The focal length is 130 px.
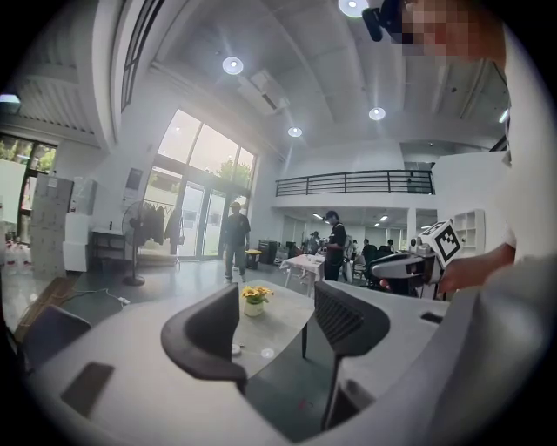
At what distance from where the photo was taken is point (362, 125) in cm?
360.0

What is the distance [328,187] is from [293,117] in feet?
9.710

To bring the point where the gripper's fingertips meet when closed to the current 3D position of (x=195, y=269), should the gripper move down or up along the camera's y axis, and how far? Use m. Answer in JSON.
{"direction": "down", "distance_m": 1.230}

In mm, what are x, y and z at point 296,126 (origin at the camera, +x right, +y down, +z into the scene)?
(769, -3664, 4431)

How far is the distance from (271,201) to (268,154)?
225.1 centimetres

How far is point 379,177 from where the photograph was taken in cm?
375.7

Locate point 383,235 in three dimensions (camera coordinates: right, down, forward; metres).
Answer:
(5.939, 0.824, 6.094)

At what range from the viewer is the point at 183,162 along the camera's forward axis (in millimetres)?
3094

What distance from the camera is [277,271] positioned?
4225 mm

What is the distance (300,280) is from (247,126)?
17.499 ft

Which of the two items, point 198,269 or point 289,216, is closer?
point 198,269

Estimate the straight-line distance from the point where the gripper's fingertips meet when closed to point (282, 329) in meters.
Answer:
0.716

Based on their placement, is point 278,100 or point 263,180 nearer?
point 278,100

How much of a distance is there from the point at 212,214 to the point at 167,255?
1.873 metres

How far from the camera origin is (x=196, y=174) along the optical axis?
348.8 centimetres

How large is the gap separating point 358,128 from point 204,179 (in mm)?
5686

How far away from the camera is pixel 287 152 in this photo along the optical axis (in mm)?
6095

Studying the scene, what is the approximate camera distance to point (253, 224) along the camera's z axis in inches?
208.08

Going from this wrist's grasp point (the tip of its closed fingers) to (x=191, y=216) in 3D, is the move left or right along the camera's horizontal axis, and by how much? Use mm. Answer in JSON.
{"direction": "left", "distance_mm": 2550}

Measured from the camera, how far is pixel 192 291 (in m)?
2.001

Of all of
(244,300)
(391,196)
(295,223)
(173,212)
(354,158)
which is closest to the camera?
(244,300)

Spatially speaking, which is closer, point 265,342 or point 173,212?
point 265,342

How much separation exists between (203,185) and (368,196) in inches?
214.80

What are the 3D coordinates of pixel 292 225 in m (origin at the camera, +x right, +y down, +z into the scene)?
(0.973, 0.258, 7.779)

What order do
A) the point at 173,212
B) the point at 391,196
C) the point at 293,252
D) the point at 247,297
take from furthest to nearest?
the point at 293,252 → the point at 391,196 → the point at 173,212 → the point at 247,297

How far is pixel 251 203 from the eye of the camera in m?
5.209

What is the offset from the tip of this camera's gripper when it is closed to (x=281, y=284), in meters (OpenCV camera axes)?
(0.119, 1.576, 3.049)
